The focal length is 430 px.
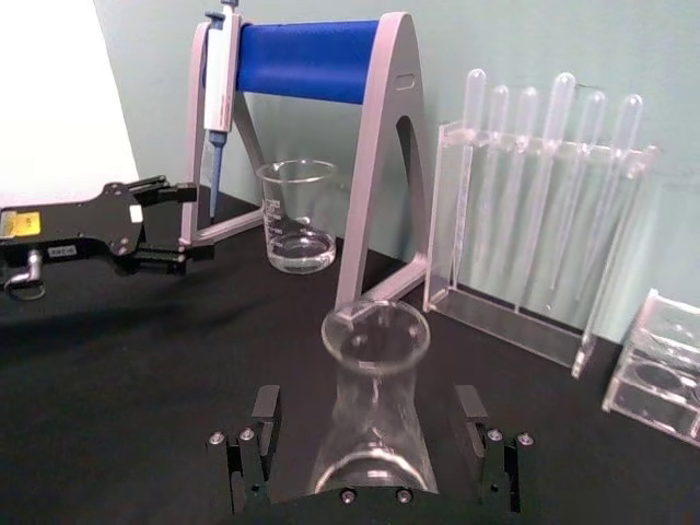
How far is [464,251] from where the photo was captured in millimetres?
482

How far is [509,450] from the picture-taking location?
0.443 ft

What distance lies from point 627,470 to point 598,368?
0.100 m

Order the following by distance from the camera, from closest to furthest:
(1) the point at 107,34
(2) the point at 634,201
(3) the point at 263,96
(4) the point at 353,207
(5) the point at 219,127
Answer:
(2) the point at 634,201 → (4) the point at 353,207 → (5) the point at 219,127 → (3) the point at 263,96 → (1) the point at 107,34

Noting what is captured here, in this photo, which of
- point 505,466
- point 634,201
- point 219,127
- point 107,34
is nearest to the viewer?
point 505,466

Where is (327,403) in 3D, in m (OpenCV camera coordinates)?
(-0.016, 0.113, 0.347)

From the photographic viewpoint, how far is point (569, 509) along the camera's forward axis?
0.875 feet

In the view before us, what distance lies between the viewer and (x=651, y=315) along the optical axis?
1.159 feet

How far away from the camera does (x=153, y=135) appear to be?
36.23 inches

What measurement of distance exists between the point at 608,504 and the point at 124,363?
390 millimetres

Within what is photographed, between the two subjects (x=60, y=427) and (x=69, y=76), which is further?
(x=69, y=76)

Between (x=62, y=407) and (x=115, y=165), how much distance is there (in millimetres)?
824

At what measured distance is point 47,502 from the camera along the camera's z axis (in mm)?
273

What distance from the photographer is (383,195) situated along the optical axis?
538mm

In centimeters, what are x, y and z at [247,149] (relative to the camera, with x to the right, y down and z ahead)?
(-14.2, -16.3, 61.6)

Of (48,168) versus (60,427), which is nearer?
(60,427)

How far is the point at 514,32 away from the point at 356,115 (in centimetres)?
21.1

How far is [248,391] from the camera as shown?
0.357m

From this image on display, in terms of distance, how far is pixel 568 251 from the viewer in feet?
1.318

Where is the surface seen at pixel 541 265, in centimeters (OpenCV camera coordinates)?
(19.2, 0.2, 42.3)

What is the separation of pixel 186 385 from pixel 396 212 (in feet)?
1.014

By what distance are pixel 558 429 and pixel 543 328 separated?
11.1cm

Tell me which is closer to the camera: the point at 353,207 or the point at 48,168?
the point at 353,207
